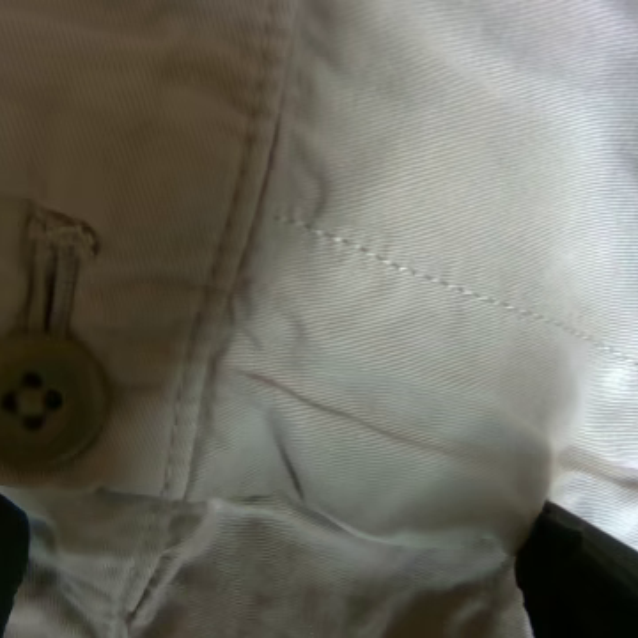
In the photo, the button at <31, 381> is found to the left of the gripper.
